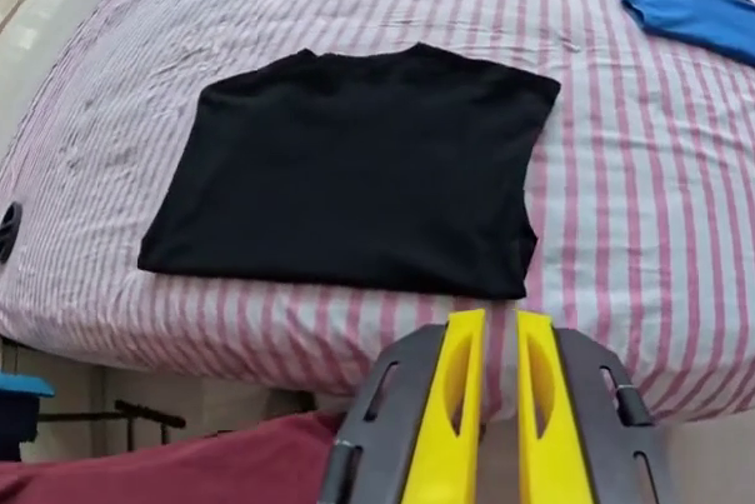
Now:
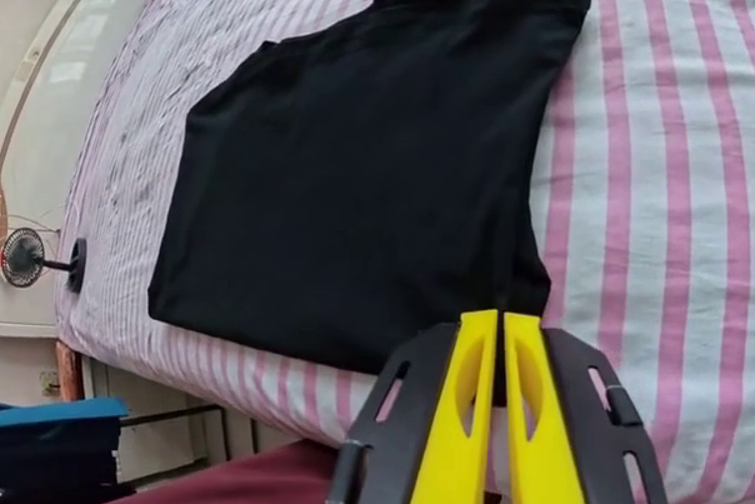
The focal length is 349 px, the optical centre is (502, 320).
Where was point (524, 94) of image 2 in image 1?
[521, 138]
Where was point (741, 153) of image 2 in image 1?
[635, 183]
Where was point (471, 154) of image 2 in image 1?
[489, 167]
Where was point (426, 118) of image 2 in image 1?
[456, 140]
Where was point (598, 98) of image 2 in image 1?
[559, 147]
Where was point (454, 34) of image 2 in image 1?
[473, 91]
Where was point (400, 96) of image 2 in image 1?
[436, 123]
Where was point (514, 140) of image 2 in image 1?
[515, 163]
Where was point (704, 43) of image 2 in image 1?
[620, 123]
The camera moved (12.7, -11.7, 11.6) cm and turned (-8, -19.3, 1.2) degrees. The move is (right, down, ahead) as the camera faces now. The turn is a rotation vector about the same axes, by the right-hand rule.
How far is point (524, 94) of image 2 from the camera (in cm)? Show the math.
In image 1: (521, 138)
Lens distortion: too large to triangulate
Estimated depth: about 21.8 cm
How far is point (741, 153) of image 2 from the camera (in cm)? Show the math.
In image 1: (635, 183)
Lens distortion: too large to triangulate
Estimated depth: about 18.5 cm
